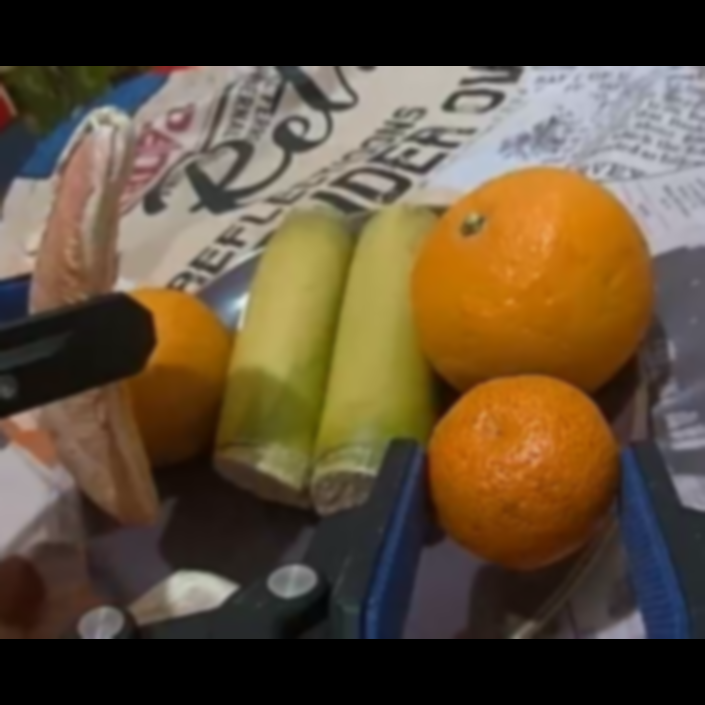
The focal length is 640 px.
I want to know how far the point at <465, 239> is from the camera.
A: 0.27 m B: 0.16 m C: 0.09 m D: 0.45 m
B
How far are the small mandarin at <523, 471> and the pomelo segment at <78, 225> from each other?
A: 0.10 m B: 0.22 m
A
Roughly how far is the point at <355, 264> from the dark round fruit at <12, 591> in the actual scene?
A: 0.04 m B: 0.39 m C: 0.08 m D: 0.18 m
D
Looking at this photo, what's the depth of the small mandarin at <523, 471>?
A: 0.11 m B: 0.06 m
A
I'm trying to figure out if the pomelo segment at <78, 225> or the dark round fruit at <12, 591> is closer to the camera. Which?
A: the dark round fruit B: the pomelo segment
B
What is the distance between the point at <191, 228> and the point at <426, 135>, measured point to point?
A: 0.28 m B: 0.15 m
B
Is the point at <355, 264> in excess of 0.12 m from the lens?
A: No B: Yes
B
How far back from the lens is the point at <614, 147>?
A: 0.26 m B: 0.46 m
A
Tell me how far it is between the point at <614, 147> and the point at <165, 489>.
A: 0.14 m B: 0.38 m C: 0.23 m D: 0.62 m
C
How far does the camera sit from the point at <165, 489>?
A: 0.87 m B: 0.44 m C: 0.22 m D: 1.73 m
C
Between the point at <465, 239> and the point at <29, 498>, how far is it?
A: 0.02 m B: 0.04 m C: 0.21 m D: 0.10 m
C
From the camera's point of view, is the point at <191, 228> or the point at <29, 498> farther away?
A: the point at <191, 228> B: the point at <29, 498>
A
